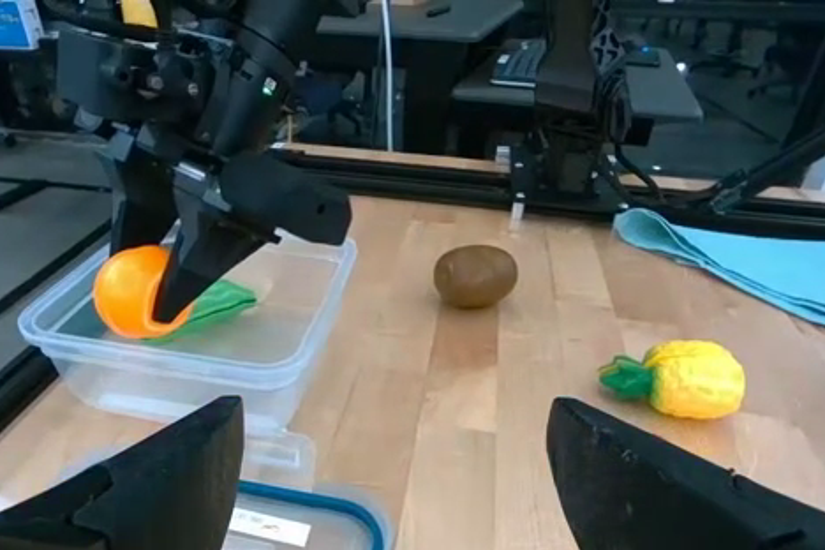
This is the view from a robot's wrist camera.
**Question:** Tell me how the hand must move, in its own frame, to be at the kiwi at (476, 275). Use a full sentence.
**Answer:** Move 3.4 inches to the right, 2.3 inches down and 12.7 inches forward.

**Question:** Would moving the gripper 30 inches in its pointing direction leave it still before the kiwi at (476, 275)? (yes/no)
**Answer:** no

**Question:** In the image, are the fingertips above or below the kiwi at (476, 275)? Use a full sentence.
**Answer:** In the image, the fingertips are below the kiwi at (476, 275).

